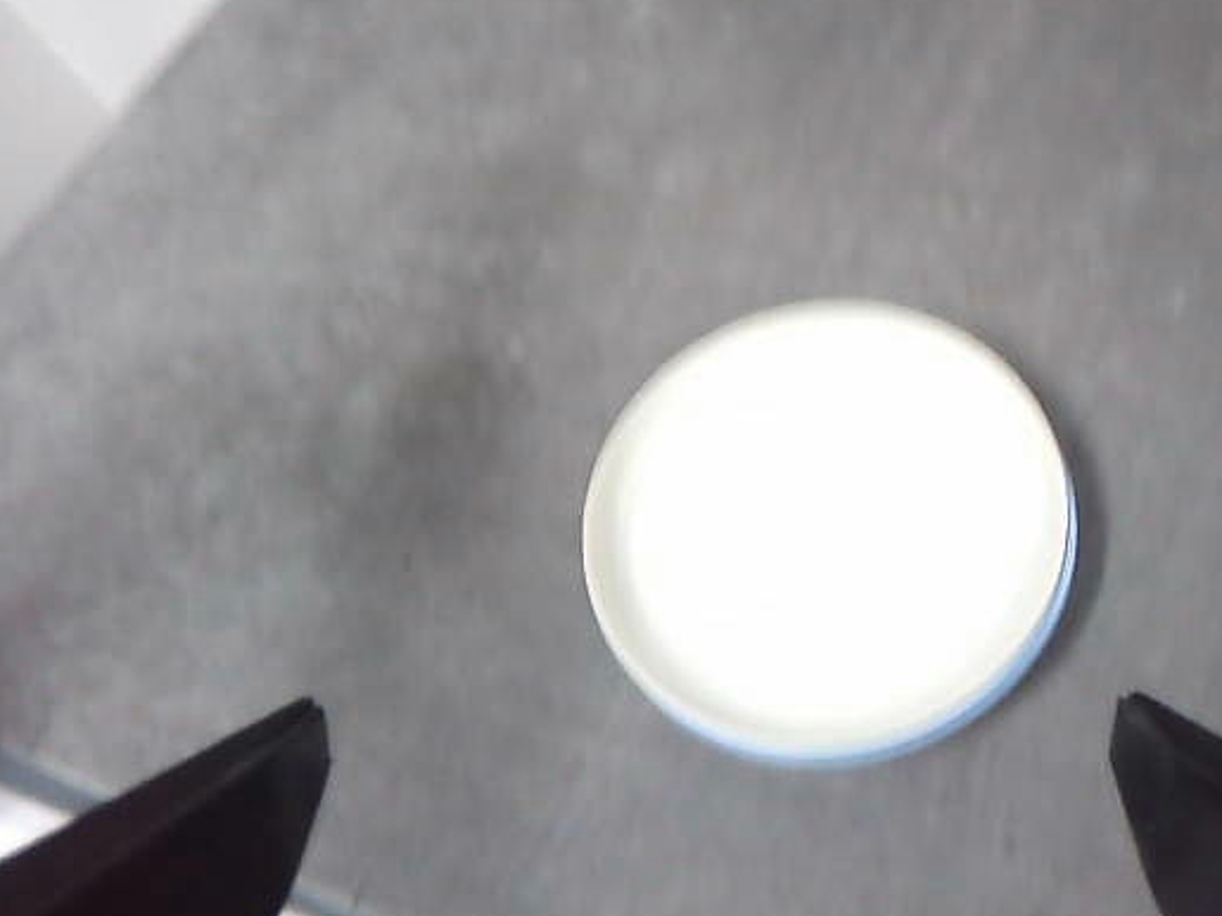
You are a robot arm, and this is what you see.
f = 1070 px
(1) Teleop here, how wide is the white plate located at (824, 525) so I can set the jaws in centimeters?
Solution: approximately 21.2 centimeters
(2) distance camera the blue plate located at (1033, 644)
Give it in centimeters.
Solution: approximately 40.4 centimeters
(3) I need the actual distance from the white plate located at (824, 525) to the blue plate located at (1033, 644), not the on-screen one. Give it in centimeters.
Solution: approximately 10.8 centimeters
